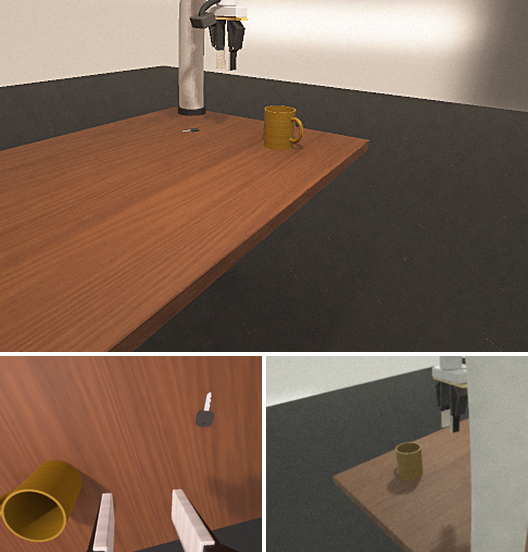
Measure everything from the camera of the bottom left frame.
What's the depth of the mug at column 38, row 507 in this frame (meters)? 0.279 m
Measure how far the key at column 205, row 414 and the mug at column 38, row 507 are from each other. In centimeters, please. 28.9 cm
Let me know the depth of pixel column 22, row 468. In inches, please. 11.6 in
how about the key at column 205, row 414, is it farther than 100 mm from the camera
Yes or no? yes
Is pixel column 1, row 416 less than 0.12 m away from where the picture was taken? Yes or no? no
